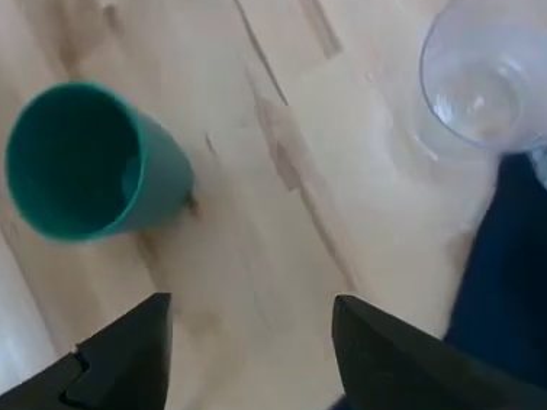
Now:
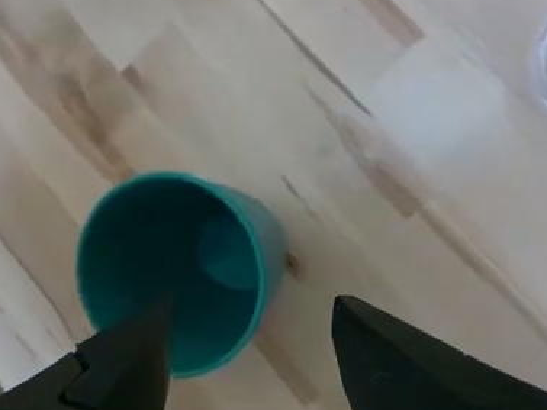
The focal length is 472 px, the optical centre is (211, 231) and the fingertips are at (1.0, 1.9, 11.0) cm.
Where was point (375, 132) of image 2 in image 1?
[285, 118]
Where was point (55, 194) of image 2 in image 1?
[20, 98]
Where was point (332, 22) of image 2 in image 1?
[278, 19]
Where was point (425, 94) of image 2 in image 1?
[330, 99]
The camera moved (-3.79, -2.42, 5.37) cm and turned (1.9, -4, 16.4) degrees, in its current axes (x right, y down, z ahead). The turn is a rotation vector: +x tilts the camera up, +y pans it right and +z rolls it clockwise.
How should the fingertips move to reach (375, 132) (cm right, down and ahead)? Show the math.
Match in image 1: (285, 118)
Lens distortion: small
Corrected for the turn = (285, 118) rotated by (-1.9, 4, -16.4) degrees = (285, 112)
Parallax in x = 285 − 375 = -90 px
Pixels from centre = 285 − 211 = 74 px
Depth = (focal length × move right − pixels from centre × move ahead) ÷ parallax = (472 × (-3.79) − 74 × 5.37) ÷ (-90) = (-1788.88 − 397.38) ÷ (-90) = -2186.26 ÷ (-90) = 24.3 cm
Right of the camera = (x − centre x) × depth ÷ focal length = (375 − 211) × 24.3 ÷ 472 = 8.4 cm
Down from the camera = (y − centre y) × depth ÷ focal length = (132 − 231) × 24.3 ÷ 472 = -5.1 cm
From the fingertips = (right, down, depth) − fingertips = (8.4, -5.1, 24.3) − (1.0, 1.9, 11.0) = (7.4, -7.0, 13.3) cm
Would the fingertips close on that exact spot? no
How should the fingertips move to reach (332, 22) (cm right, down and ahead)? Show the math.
Match in image 1: (278, 19)
Lens distortion: small
Corrected for the turn = (278, 19) rotated by (-1.9, 4, -16.4) degrees = (250, 21)
Parallax in x = 250 − 332 = -82 px
Pixels from centre = 250 − 211 = 39 px
Depth = (focal length × move right − pixels from centre × move ahead) ÷ parallax = (472 × (-3.79) − 39 × 5.37) ÷ (-82) = (-1788.88 − 209.43) ÷ (-82) = -1998.31 ÷ (-82) = 24.4 cm
Right of the camera = (x − centre x) × depth ÷ focal length = (332 − 211) × 24.4 ÷ 472 = 6.3 cm
Down from the camera = (y − centre y) × depth ÷ focal length = (22 − 231) × 24.4 ÷ 472 = -10.8 cm
From the fingertips = (right, down, depth) − fingertips = (6.3, -10.8, 24.4) − (1.0, 1.9, 11.0) = (5.3, -12.7, 13.4) cm
Would the fingertips close on that exact spot? no
